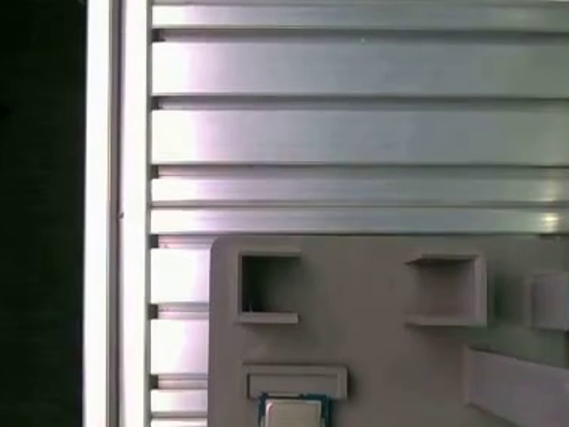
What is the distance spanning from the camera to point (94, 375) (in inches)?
12.71

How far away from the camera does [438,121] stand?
0.351 metres

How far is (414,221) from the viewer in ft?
1.124

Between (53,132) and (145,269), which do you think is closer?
(145,269)

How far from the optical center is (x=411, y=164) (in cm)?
34.8

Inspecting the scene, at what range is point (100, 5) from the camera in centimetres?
35.3

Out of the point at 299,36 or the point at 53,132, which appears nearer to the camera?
the point at 299,36

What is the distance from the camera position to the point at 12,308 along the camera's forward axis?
1161mm

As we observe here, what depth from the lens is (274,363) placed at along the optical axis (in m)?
0.321

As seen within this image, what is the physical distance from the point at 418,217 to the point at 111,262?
178 millimetres

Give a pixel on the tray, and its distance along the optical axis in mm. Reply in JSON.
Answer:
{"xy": [398, 408], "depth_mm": 320}

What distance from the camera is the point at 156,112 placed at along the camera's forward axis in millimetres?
348

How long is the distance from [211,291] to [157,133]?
0.317 feet

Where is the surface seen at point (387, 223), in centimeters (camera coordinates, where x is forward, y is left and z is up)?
(34.2, -5.9, -0.6)

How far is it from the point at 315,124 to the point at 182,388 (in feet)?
0.556

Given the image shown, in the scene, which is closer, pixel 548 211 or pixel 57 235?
pixel 548 211

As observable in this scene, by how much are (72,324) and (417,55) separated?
0.997 m

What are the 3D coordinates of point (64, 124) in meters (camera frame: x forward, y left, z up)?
(1.218, 0.445, 0.179)
